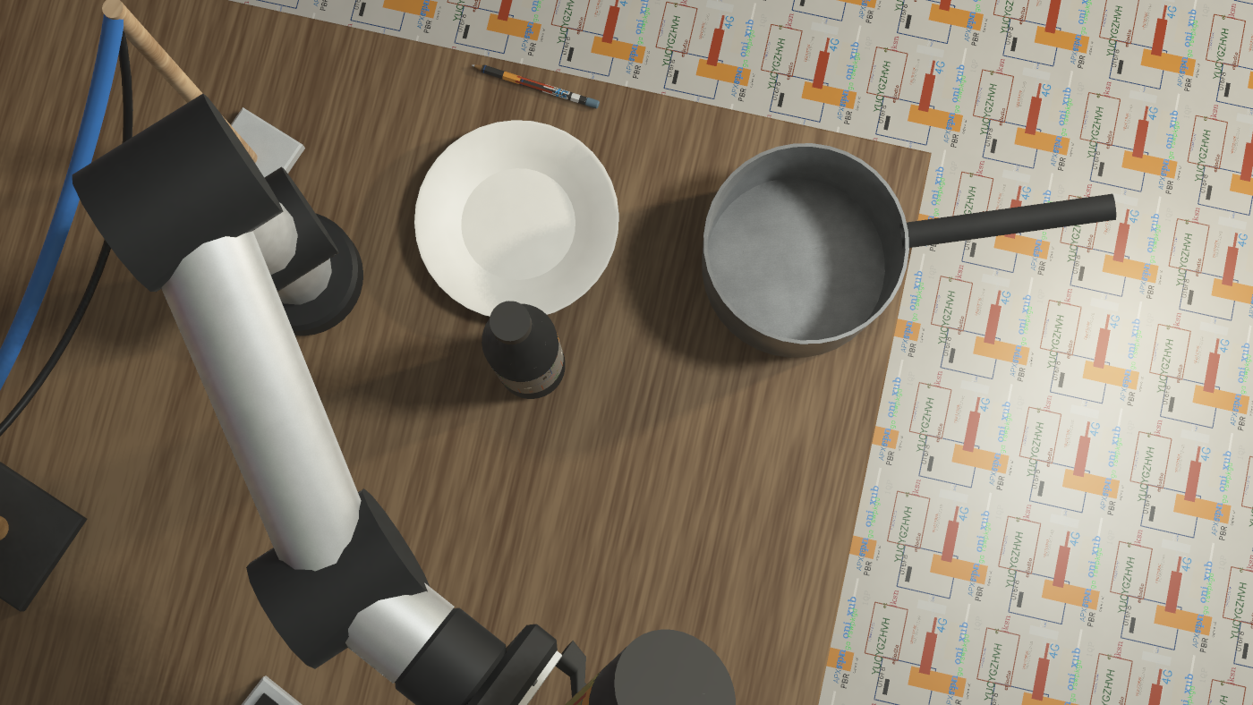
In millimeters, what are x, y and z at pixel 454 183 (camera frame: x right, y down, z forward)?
(-153, -150, 1372)

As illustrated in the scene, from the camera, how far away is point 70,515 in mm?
1327

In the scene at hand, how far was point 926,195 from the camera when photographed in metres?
2.292

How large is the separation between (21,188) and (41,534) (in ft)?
1.025

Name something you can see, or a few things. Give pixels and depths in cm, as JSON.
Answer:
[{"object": "pencil", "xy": [537, 86], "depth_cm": 138.9}, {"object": "bottle", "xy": [524, 350], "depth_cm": 117.7}]

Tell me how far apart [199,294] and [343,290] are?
0.445 m

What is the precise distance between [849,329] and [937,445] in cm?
92.8

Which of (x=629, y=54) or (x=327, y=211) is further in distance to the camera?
(x=629, y=54)

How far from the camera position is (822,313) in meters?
1.360

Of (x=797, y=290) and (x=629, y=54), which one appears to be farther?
(x=629, y=54)

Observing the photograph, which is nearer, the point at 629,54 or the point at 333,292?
the point at 333,292

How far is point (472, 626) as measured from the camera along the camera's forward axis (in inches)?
39.01

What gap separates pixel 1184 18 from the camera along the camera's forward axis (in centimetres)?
233.0

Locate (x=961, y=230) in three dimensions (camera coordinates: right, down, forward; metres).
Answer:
(0.276, -0.100, 1.270)

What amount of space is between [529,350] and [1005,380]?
4.060ft

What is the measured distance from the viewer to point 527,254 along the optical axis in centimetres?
136.9

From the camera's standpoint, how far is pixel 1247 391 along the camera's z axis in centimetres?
224.5

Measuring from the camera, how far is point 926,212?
2288mm
